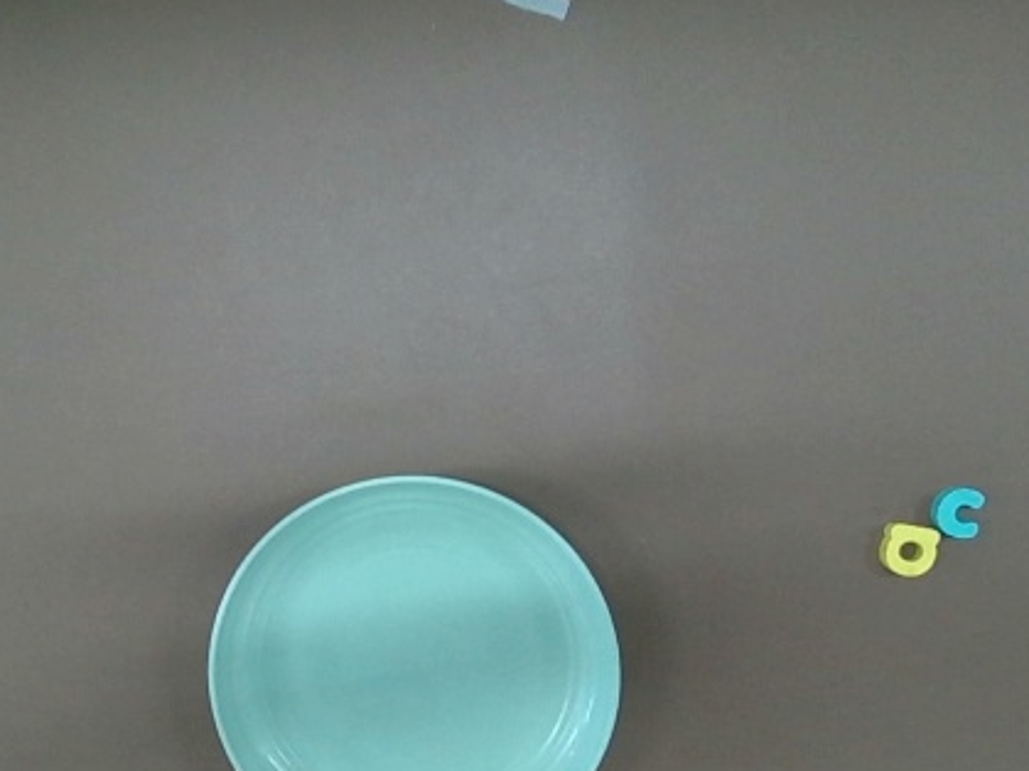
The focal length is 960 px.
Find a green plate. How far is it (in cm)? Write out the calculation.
Pixel: (416, 669)
Edge pixels: (209, 674), (617, 674)
Apparent span = 617 − 209 = 408 px
True span ≈ 19.6 cm
Distance from the camera = focal length × true span ÷ apparent span = 960 × 19.6 ÷ 408 = 46.1 cm
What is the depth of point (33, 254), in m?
0.46
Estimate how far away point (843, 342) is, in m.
0.46
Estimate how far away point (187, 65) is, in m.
0.45
